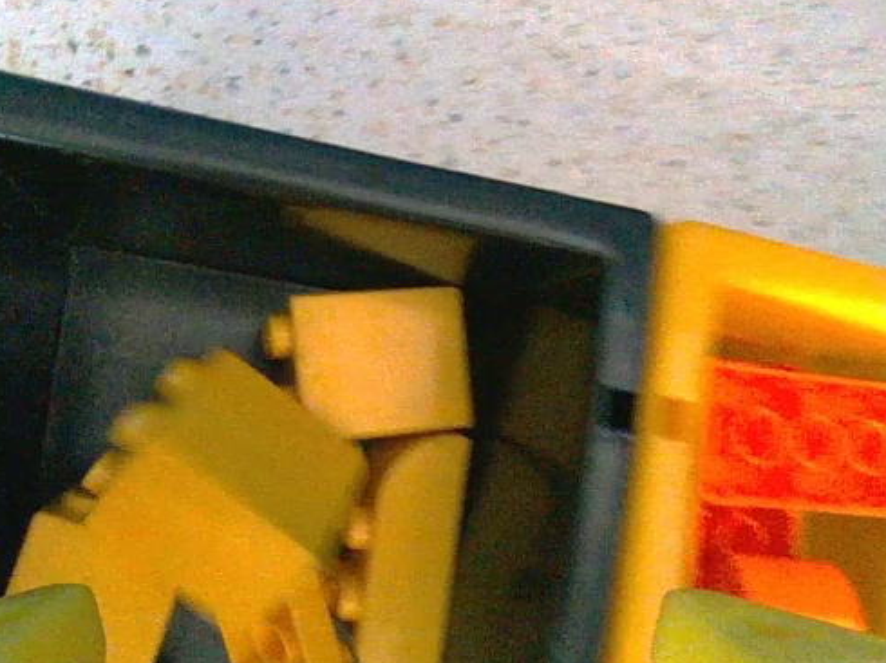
Is the yellow studded plastic bricks's pixel x-coordinate greater than half the image width?

No.

To get the yellow studded plastic bricks out of the picture by the longest sideways route, do I slide it left or right?

Right.

